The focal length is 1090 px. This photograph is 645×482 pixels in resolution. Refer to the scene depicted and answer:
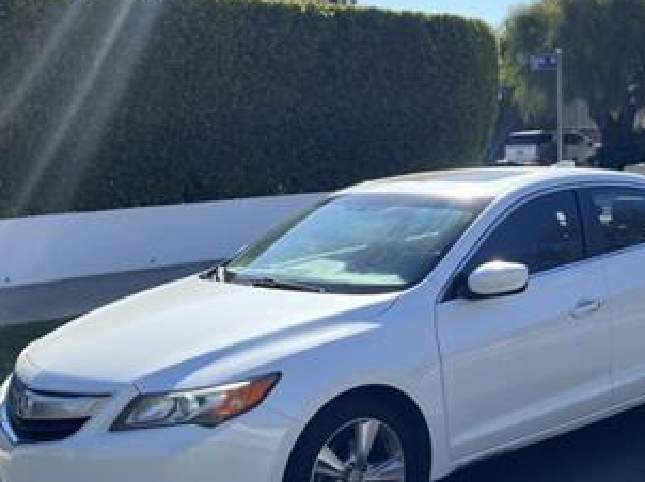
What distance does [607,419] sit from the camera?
6.15 m

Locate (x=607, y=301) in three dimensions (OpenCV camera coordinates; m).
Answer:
(1.47, 0.31, 5.55)

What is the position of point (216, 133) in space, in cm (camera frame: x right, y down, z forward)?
(-131, -135, 1379)

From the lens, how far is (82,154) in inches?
498

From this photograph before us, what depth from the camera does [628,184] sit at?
6143 millimetres

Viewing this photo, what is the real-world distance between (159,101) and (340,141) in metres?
3.11

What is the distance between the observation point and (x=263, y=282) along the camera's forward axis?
5.34 meters

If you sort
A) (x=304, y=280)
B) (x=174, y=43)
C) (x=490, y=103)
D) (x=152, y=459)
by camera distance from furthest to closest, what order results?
(x=490, y=103)
(x=174, y=43)
(x=304, y=280)
(x=152, y=459)

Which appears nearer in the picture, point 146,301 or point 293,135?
point 146,301

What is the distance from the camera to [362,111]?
15.6m

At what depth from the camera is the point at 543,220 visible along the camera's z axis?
553 cm

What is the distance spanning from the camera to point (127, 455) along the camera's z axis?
4.15m

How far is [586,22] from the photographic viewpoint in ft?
125

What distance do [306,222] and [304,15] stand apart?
9.10 m

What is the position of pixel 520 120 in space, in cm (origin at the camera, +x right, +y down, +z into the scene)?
(820, -501, 4501)

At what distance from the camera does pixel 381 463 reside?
184 inches

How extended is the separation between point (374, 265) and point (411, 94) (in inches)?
445

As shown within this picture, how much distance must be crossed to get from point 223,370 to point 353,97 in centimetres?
1145

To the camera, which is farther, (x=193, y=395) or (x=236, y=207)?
(x=236, y=207)

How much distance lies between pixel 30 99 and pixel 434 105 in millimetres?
6586

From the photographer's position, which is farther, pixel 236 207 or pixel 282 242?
pixel 236 207

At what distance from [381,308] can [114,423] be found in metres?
1.21

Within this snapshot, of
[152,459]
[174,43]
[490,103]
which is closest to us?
[152,459]
